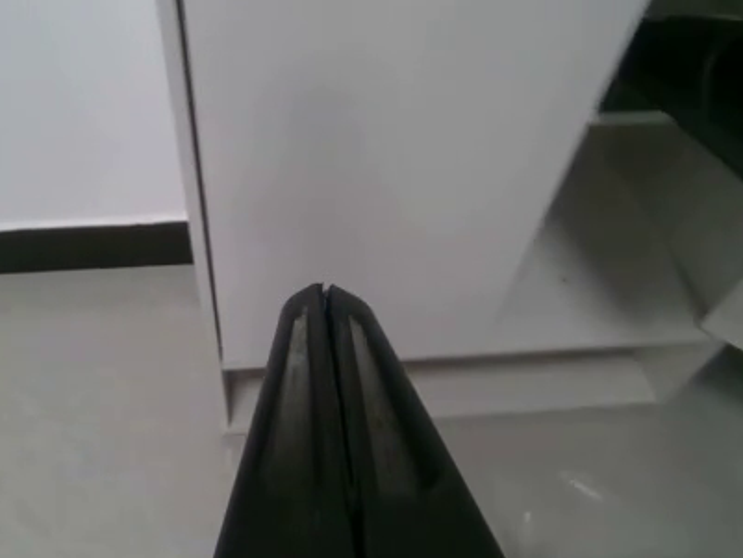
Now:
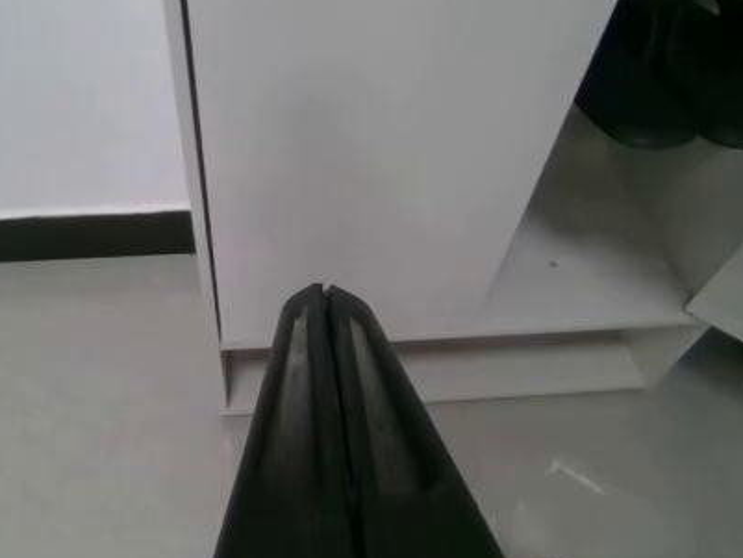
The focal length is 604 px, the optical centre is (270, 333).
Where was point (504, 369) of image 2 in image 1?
[512, 385]
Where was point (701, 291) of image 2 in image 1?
[716, 309]
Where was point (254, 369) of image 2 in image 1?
[256, 386]
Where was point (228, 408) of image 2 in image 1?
[230, 426]
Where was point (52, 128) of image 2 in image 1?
[48, 139]
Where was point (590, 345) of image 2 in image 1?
[599, 359]
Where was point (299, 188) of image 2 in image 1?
[301, 209]
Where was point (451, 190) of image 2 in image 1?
[459, 209]
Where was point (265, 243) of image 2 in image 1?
[266, 264]
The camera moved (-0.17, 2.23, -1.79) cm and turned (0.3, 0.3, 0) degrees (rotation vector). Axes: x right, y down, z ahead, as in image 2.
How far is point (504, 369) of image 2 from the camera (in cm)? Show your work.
In image 1: (512, 385)
Lens distortion: small
Without the rotation = (512, 385) rotated by (-0.3, -0.3, 0) degrees = (508, 388)
Disparity in y = 388 - 369 = 19 px
Pixels from centre = 388 - 333 = 55 px
Depth = (focal length · move down - pixels from centre · move ahead) / disparity = (604 · 2.23 - 55 · (-1.79)) / 19 = (1346.92 - (-98.45)) / 19 = 1445.37 / 19 = 76.1 cm
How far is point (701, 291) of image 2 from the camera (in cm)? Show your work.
In image 1: (716, 309)
Lens distortion: too large to triangulate
Depth ≈ 62.3 cm
